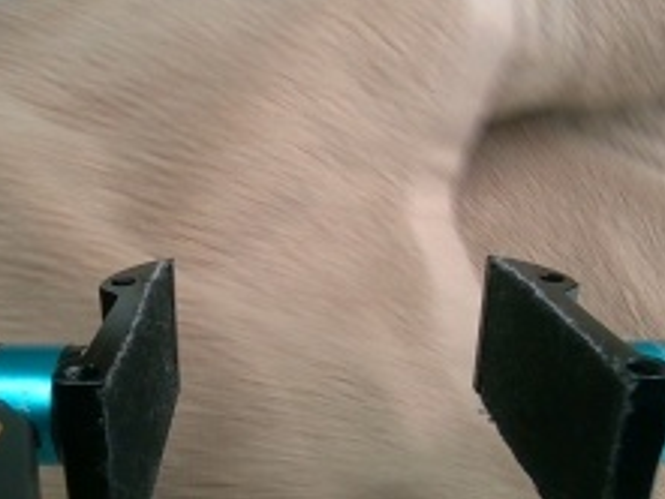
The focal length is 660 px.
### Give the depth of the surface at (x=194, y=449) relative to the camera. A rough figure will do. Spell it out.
Sixteen centimetres

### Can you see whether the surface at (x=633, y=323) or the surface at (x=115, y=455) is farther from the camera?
The surface at (x=633, y=323)

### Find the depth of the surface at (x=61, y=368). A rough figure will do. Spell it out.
Seven centimetres

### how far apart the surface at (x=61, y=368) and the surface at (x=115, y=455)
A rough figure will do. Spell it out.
One centimetre

